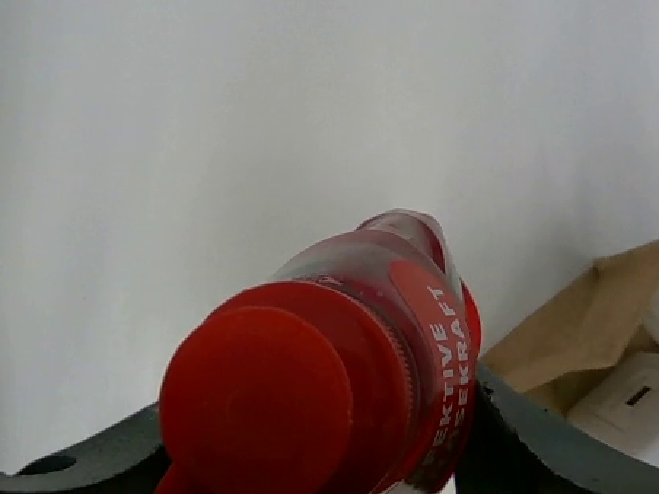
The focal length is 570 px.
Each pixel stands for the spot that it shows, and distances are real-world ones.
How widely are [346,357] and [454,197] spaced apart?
38.6 cm

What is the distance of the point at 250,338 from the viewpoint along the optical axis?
0.237 ft

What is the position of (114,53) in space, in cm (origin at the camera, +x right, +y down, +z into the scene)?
(-18.8, -17.0, 51.9)

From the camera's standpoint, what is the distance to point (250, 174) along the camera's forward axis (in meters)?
0.48

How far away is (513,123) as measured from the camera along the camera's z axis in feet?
1.44

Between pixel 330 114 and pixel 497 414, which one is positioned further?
pixel 330 114

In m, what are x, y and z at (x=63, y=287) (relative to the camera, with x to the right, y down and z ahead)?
(-0.227, 0.035, 0.498)

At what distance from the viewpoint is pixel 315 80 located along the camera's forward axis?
0.48 meters

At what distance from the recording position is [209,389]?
2.90 inches

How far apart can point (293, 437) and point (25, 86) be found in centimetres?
56.2

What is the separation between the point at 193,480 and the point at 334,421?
2.3 cm

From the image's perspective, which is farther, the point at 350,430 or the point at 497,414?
the point at 497,414

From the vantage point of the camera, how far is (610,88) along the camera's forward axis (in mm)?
427

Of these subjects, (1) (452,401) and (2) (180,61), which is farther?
(2) (180,61)

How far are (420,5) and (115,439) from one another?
1.494 ft

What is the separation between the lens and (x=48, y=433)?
0.48 m

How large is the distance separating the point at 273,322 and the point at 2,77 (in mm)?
573

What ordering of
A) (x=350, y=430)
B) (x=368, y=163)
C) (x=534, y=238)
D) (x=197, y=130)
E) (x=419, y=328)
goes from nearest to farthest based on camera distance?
(x=350, y=430), (x=419, y=328), (x=534, y=238), (x=368, y=163), (x=197, y=130)

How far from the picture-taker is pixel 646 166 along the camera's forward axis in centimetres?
41.3

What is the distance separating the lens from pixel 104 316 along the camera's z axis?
19.18 inches

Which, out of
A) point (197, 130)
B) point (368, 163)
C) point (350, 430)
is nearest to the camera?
point (350, 430)

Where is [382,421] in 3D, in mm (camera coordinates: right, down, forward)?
(7, 22, 70)

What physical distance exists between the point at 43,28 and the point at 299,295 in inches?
22.16
